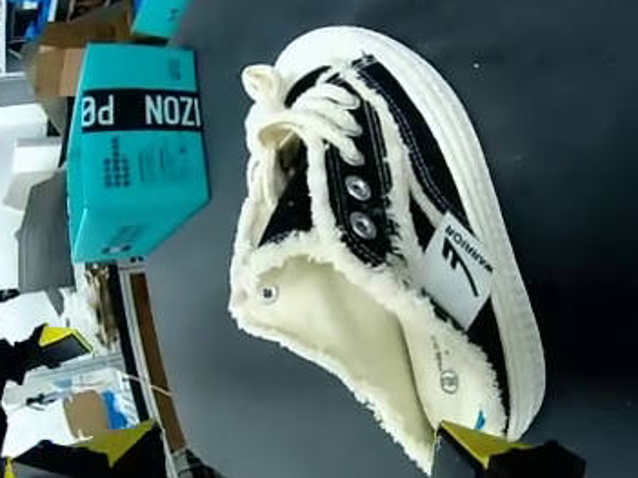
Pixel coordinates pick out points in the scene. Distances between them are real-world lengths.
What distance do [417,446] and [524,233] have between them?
11.6cm

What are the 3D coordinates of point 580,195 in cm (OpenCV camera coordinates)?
(11.8, -2.3, 14.3)

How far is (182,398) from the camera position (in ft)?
1.934

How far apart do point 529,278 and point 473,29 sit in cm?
13.4

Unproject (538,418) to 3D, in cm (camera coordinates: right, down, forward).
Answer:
(11.5, 8.8, 15.6)

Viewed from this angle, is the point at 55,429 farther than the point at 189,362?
Yes

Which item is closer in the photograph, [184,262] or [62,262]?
[184,262]

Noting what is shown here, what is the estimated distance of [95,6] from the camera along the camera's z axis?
7.312 ft

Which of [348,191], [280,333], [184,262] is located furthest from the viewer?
[184,262]

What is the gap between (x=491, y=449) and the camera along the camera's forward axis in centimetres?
7.5

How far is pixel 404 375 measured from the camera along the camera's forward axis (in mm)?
185

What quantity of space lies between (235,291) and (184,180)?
0.276 metres

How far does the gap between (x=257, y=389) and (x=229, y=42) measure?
381 millimetres

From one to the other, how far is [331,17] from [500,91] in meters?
0.151

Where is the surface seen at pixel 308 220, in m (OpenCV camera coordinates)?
(-0.004, -0.006, 0.136)

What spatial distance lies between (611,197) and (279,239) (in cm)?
14.4

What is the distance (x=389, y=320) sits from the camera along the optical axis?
7.72 inches

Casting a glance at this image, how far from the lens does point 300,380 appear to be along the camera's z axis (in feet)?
1.027

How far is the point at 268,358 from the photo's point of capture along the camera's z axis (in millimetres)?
352

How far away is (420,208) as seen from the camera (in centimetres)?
15.9

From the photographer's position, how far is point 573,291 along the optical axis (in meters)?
0.147

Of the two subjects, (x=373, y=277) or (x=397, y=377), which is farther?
(x=397, y=377)

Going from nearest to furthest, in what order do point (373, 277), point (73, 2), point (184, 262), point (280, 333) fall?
1. point (373, 277)
2. point (280, 333)
3. point (184, 262)
4. point (73, 2)
